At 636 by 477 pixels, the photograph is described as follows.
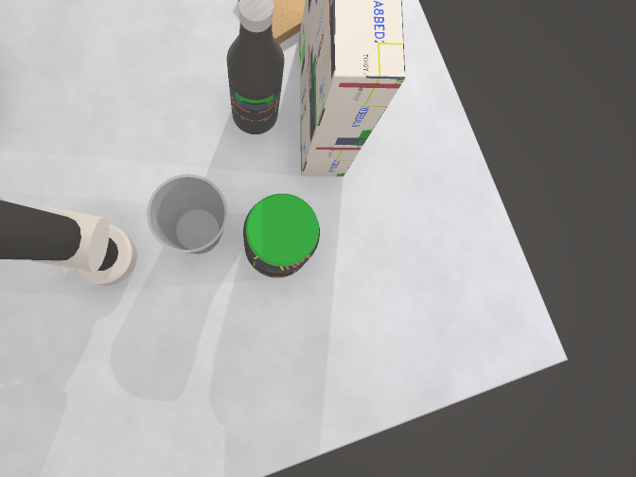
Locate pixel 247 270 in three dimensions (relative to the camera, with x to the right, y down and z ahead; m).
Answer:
(-0.088, 0.039, 0.632)

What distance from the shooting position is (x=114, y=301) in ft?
1.986

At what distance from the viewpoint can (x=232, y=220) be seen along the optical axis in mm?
639

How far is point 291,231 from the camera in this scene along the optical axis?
52.3cm

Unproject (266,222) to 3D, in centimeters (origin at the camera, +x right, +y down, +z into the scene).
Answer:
(-5.3, -1.6, 52.1)

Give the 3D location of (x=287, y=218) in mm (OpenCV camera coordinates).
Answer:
(-32, -21, 525)

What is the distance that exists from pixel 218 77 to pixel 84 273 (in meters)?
0.301

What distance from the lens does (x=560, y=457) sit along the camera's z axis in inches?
63.05

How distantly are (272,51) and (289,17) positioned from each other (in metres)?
0.200

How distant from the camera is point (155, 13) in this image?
0.670 meters

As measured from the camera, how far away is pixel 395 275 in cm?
65.4

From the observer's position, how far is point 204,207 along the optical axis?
2.039ft

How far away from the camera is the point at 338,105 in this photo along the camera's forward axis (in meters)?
0.444

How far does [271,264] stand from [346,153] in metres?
0.153

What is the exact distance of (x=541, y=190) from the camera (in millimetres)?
1733
